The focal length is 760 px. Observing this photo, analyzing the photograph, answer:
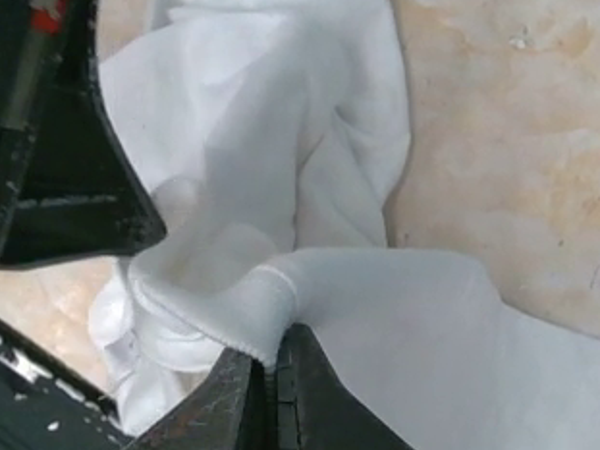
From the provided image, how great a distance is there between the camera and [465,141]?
0.377m

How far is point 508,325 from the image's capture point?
36.3 cm

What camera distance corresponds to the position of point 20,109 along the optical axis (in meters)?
0.209

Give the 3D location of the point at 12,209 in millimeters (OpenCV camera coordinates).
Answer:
(-86, -5, 226)

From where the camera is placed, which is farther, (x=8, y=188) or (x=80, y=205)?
(x=80, y=205)

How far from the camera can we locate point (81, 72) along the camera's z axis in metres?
0.233

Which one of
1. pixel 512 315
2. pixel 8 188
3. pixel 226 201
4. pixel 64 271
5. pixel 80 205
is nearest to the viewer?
pixel 8 188

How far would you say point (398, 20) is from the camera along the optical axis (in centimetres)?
39.2

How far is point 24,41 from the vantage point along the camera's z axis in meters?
0.201

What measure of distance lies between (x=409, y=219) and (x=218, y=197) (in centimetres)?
10.3

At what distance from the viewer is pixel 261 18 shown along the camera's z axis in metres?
0.369

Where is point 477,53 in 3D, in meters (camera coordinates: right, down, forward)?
(0.089, -0.086, 0.380)

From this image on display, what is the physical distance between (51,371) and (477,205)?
0.247 m

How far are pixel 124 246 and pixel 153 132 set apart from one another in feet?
0.390

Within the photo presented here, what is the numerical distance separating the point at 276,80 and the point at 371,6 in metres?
0.079

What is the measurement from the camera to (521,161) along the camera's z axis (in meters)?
0.369

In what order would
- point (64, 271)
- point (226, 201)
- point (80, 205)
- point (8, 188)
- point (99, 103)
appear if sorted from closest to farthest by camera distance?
point (8, 188) → point (99, 103) → point (80, 205) → point (226, 201) → point (64, 271)

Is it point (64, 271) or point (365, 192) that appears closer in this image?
point (365, 192)

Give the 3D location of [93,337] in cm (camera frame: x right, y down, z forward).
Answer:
(-11.1, 6.0, 40.5)

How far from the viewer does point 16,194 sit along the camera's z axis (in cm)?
22.4

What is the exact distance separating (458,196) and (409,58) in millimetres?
75

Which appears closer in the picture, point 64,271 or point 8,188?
point 8,188
